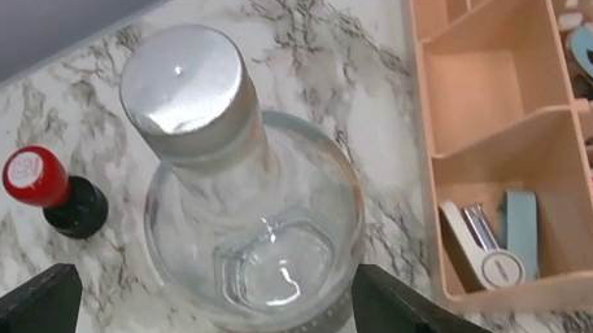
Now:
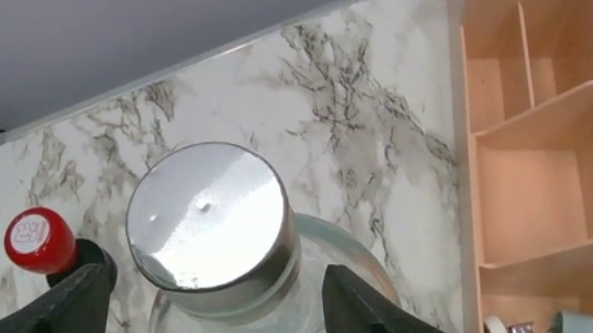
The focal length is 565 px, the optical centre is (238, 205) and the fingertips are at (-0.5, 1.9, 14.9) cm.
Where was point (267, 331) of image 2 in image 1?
[241, 184]
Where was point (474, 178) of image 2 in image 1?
[422, 80]
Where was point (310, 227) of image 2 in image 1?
[280, 120]
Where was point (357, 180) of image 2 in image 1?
[320, 98]
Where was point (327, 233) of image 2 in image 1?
[295, 125]
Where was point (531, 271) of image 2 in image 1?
[479, 161]
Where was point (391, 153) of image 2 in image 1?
[349, 70]
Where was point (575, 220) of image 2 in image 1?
[513, 109]
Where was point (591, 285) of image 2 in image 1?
[530, 166]
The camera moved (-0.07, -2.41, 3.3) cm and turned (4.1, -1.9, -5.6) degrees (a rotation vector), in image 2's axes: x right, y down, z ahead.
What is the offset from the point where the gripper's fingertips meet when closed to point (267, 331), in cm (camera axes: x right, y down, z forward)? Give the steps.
Match in image 1: (241, 184)
Lens distortion: small
Corrected for the turn = (241, 184) rotated by (-4.1, 1.9, 5.6) degrees = (260, 226)
Parallax in y = 226 - 331 = -105 px
Pixels from centre = 226 - 205 = 21 px
Depth = (focal length * move down - pixels from centre * move ahead) / parallax = (565 * (-2.41) - 21 * 3.3) / (-105) = (-1361.65 - 69.3) / (-105) = -1430.95 / (-105) = 13.6 cm
Right of the camera = (x - centre x) * depth / focal length = (267 - 238) * 13.6 / 565 = 0.7 cm
Down from the camera = (y - centre y) * depth / focal length = (331 - 205) * 13.6 / 565 = 3.0 cm
From the fingertips = (right, down, depth) - fingertips = (0.7, 3.0, 13.6) - (-0.5, 1.9, 14.9) = (1.2, 1.1, -1.3) cm
Would closing now pinch that exact spot? yes
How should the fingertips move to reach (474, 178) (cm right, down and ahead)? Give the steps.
Match in image 1: (422, 80)
Lens distortion: small
Corrected for the turn = (422, 80) rotated by (-4.1, 1.9, 5.6) degrees = (450, 140)
Parallax in y = 140 - 178 = -38 px
Pixels from centre = 140 - 205 = -65 px
Depth = (focal length * move down - pixels from centre * move ahead) / parallax = (565 * (-2.41) - (-65) * 3.3) / (-38) = (-1361.65 - (-214.5)) / (-38) = -1147.15 / (-38) = 30.2 cm
Right of the camera = (x - centre x) * depth / focal length = (474 - 238) * 30.2 / 565 = 12.6 cm
Down from the camera = (y - centre y) * depth / focal length = (178 - 205) * 30.2 / 565 = -1.4 cm
From the fingertips = (right, down, depth) - fingertips = (12.6, -1.4, 30.2) - (-0.5, 1.9, 14.9) = (13.1, -3.3, 15.3) cm
Would closing now pinch that exact spot? no
